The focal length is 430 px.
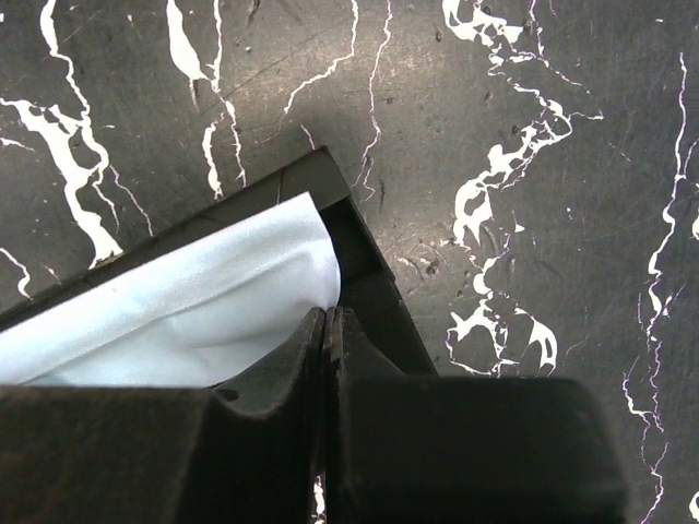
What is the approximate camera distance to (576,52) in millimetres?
161

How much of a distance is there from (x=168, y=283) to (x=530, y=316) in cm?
15.2

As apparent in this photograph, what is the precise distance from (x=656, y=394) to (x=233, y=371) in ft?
0.678

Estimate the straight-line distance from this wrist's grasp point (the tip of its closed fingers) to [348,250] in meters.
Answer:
0.033

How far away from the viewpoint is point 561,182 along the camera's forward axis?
176 mm

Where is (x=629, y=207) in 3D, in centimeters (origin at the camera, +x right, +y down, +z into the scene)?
(12.0, -2.5, 18.2)

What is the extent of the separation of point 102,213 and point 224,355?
7.3 cm

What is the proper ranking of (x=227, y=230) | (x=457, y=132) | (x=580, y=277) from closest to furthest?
(x=227, y=230) < (x=457, y=132) < (x=580, y=277)

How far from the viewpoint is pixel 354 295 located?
0.576 ft

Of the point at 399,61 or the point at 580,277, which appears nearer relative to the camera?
the point at 399,61

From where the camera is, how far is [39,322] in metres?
0.145

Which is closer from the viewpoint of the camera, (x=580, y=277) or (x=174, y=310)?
(x=174, y=310)

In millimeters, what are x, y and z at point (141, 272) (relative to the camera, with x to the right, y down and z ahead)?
(-70, 2, 142)

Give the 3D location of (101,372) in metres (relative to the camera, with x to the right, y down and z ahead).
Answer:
(-0.097, 0.041, 0.165)

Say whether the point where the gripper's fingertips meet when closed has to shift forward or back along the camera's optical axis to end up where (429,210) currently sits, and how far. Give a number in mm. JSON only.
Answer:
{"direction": "forward", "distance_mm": 26}

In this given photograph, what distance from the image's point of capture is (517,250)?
18.4cm

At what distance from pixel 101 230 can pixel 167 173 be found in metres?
0.036

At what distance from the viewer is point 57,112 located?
0.505 feet

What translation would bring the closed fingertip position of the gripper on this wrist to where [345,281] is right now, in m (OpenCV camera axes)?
(0.006, -0.011, 0.025)

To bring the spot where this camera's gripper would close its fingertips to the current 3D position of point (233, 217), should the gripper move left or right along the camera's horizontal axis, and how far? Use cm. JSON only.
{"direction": "left", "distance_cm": 3.0}

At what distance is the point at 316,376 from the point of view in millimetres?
85

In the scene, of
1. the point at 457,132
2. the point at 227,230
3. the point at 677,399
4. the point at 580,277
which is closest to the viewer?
the point at 227,230

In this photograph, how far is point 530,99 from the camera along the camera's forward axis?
0.165m

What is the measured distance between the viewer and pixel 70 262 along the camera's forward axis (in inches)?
6.73

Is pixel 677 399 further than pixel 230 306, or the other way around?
pixel 677 399

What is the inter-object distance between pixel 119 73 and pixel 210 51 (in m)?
0.033

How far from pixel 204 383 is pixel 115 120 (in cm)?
10.6
